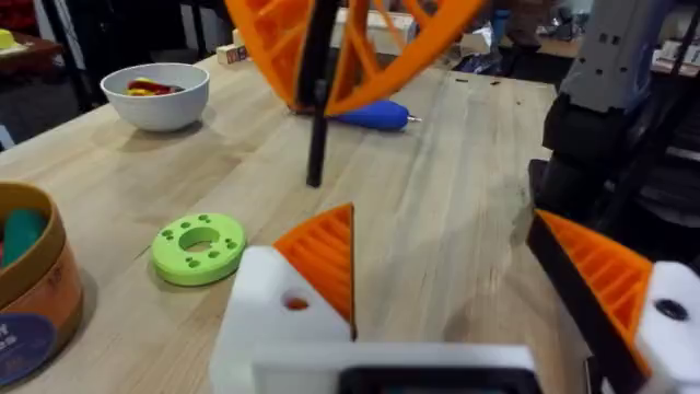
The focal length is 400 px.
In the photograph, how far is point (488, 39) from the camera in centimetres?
164.3

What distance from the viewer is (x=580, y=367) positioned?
1.041ft

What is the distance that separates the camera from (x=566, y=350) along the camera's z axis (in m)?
0.33

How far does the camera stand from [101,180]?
0.50 meters

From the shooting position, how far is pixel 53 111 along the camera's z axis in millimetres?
2828

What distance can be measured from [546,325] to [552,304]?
0.091ft

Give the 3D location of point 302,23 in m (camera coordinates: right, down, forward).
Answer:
(-0.014, -0.056, 0.125)

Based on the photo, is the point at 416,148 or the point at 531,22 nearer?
the point at 416,148

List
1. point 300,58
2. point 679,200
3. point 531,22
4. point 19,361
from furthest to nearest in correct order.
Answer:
1. point 531,22
2. point 679,200
3. point 19,361
4. point 300,58

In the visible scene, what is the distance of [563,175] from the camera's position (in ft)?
1.47

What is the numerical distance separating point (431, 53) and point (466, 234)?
0.35 metres

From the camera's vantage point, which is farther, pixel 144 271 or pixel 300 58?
pixel 144 271

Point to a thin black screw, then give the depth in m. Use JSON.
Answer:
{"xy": [317, 130], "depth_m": 0.134}

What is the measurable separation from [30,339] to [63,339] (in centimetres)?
3.3

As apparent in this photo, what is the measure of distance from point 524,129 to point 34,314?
68.6 cm

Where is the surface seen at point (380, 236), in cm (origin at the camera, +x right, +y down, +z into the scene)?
(3.6, 3.9, 43.4)

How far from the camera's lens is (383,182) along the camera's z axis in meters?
0.52

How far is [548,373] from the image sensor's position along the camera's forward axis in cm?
31.0
